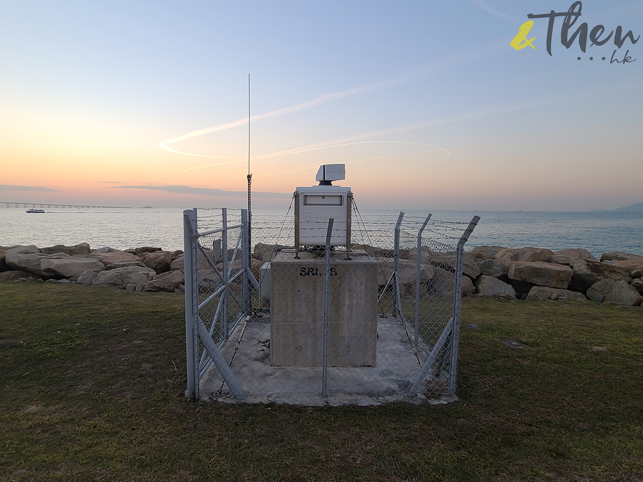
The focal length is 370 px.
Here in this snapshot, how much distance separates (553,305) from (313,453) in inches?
383

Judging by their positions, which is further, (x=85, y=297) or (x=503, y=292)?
(x=503, y=292)

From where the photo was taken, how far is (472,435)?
4220mm

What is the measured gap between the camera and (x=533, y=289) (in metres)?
12.3

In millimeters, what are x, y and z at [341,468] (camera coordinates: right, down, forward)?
(195, 2262, 3639)

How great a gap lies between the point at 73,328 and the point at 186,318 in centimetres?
440

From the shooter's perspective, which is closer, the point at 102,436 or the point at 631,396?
the point at 102,436

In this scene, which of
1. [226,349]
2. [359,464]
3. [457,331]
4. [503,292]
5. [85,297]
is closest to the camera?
[359,464]

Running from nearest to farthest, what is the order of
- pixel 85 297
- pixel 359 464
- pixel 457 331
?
pixel 359 464, pixel 457 331, pixel 85 297

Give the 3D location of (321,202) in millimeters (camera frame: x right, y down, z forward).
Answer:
(-5, -604, 5792)

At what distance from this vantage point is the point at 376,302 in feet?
18.9

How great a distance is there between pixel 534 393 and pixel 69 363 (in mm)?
7216

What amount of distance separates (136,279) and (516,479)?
1234 centimetres

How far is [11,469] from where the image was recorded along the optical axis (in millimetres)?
3512

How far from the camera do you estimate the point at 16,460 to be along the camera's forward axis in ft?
11.9

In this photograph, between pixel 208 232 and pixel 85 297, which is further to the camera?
pixel 85 297

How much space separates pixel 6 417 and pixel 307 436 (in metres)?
3.64

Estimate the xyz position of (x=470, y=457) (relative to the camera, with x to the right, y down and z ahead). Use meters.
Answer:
(1.55, 2.26, 3.82)

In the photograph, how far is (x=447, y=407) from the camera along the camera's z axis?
15.8 feet

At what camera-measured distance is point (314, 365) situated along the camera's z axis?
5.83 meters

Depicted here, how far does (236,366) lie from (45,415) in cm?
249

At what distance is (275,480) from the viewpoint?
11.4 ft

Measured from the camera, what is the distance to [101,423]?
4312mm
